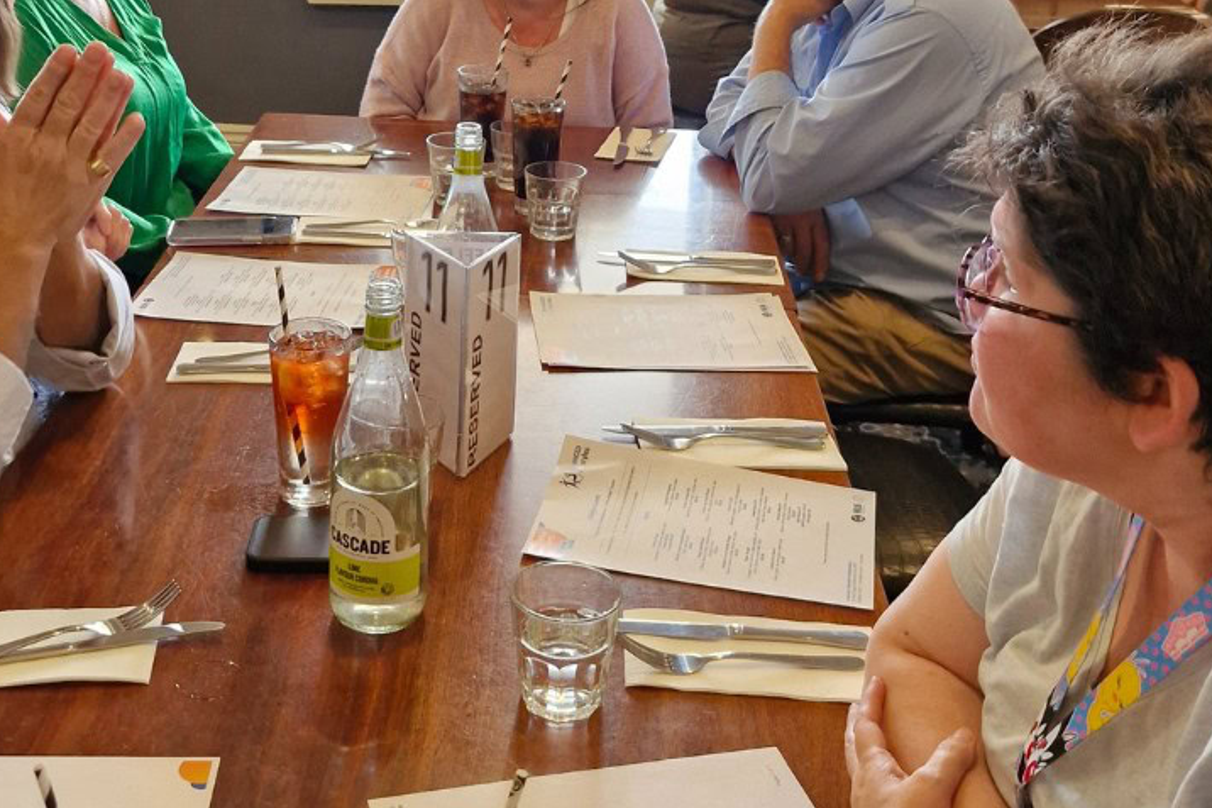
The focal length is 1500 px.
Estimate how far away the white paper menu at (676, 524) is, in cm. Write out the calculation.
Endpoints: (542, 495), (874, 553)
True size ~ 30.5 cm
Size in the image = sqrt((874 - 542)**2 + (553 - 495)**2) = 337 px
Depth = focal length * true size / size in the image = 1500 * 30.5 / 337 = 135.8 cm
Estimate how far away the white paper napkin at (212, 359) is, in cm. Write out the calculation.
Endpoints: (172, 362), (270, 363)
True size ~ 10.9 cm
Size in the image = sqrt((270 - 172)**2 + (363 - 362)**2) = 98 px
Depth = focal length * true size / size in the image = 1500 * 10.9 / 98 = 166.8 cm
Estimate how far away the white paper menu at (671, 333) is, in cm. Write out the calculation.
Endpoints: (533, 331), (799, 333)
True size ~ 32.1 cm
Size in the image = sqrt((799 - 533)**2 + (333 - 331)**2) = 266 px
Depth = focal length * true size / size in the image = 1500 * 32.1 / 266 = 181.0 cm
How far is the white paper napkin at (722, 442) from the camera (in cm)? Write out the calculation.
Endpoints: (603, 439), (835, 445)
True size ~ 23.1 cm
Size in the image = sqrt((835 - 603)**2 + (445 - 439)**2) = 232 px
Depth = focal length * true size / size in the image = 1500 * 23.1 / 232 = 149.4 cm
